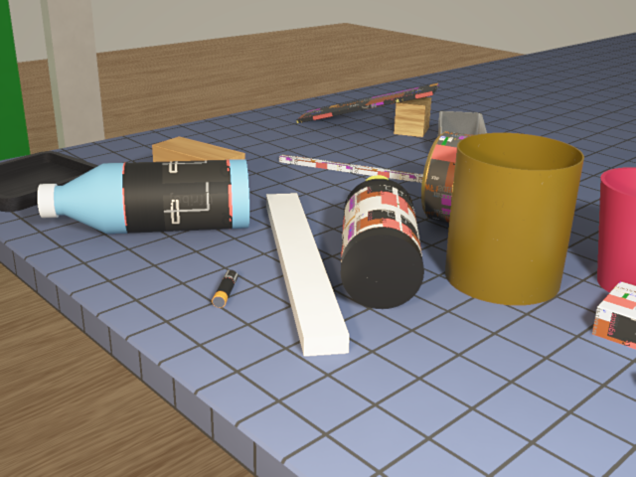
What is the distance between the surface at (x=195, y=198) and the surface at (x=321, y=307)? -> 180 mm.
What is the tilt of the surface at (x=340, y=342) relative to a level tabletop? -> 90 deg.
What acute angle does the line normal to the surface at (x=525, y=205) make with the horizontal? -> 0 deg.
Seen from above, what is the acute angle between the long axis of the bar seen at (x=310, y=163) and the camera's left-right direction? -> 21 deg.
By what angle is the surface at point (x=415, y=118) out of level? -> 90 deg.
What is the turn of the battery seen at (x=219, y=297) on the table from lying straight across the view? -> 83 deg.
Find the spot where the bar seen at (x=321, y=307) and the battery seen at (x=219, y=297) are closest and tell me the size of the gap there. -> 37 mm.
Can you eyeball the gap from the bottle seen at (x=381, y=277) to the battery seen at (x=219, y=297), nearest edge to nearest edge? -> 85 mm.
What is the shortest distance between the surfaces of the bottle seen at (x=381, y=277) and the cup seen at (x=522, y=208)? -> 24 mm.
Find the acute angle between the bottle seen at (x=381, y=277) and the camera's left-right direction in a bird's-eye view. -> 87 deg.
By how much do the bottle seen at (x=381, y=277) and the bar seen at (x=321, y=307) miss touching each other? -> 9 mm.
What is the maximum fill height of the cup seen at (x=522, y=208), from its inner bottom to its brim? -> 104 mm.
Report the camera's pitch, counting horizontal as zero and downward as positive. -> 24 deg.
